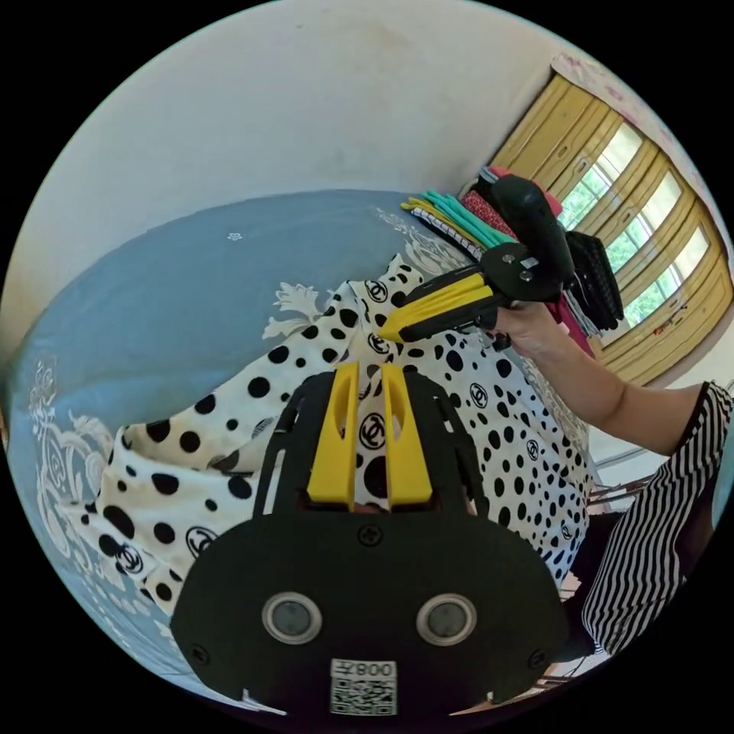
For this image, determine the depth of pixel <384, 257>. Answer in cm. -> around 42.3 centimetres
Need to know the nearer one: pixel <345, 193> or pixel <322, 226>. -> pixel <322, 226>
Which object, pixel <439, 488> or pixel <514, 357>, has more distance to the camera? -> pixel <514, 357>
